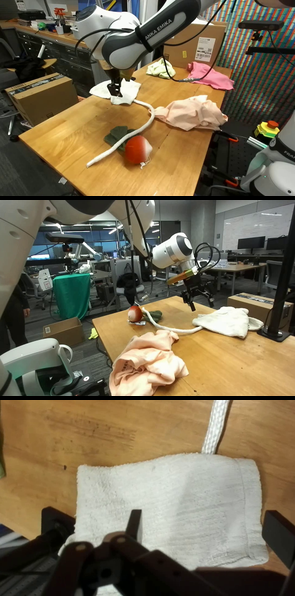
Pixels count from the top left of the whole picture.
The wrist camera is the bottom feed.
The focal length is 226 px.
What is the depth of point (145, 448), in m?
0.250
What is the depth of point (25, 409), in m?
0.318
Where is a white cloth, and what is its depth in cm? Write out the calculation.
Pixel: (163, 491)
Opposite edges: (76, 517), (261, 507)
Apparent size = √((261 − 76)² + (517 − 507)²) = 185 px
Physical size ≈ 20.3 cm
Distance from the camera = focal length × physical size / apparent size = 226 × 20.3 / 185 = 24.8 cm
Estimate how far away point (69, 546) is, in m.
0.104
